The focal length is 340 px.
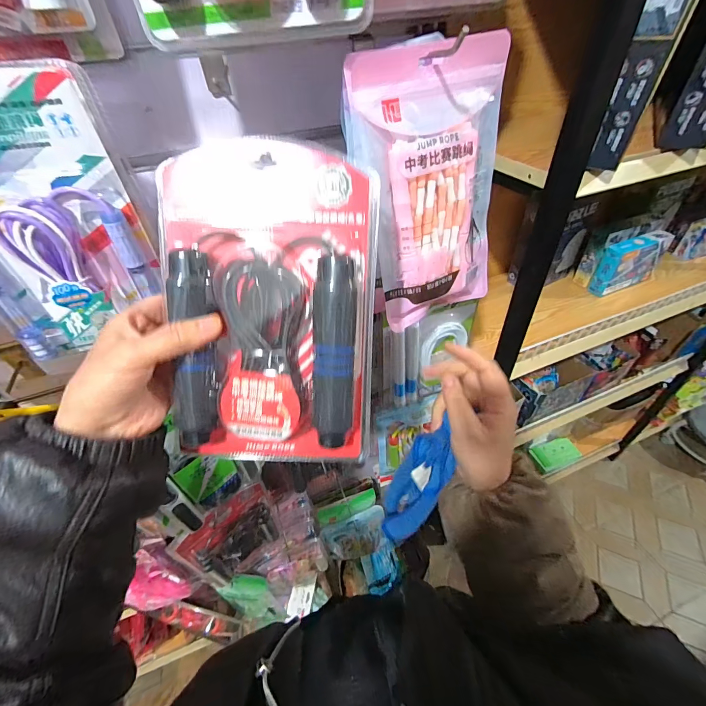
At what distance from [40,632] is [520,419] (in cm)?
98.3

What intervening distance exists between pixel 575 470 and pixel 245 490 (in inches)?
54.96

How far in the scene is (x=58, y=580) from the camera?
0.21m

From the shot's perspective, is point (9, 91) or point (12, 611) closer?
point (12, 611)

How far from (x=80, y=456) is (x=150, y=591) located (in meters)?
0.54

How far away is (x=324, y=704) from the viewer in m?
0.22

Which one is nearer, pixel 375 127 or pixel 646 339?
pixel 375 127

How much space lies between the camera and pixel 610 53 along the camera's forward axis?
34.2cm

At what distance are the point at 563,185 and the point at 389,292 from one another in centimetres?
27.3

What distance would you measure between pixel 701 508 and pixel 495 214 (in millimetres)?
1411

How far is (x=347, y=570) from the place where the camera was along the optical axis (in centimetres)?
112.3

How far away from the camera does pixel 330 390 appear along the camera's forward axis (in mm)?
266

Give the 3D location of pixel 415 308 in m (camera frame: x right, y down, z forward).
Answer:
(0.074, -0.052, 0.402)

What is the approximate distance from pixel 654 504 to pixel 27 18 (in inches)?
77.17

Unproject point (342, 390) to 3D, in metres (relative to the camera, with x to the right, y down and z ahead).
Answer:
(-0.008, 0.029, 0.267)

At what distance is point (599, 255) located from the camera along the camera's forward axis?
0.82 metres

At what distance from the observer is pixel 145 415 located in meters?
0.25

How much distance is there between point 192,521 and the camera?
47.9 cm

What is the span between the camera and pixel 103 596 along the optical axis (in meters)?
0.23

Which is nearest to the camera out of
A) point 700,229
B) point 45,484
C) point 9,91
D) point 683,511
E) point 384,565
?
point 45,484

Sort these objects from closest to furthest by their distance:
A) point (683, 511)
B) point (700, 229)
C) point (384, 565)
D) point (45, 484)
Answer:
1. point (45, 484)
2. point (700, 229)
3. point (384, 565)
4. point (683, 511)

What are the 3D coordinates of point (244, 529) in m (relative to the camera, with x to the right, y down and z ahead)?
(-0.197, 0.320, 0.617)

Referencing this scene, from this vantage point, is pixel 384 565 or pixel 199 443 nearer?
pixel 199 443
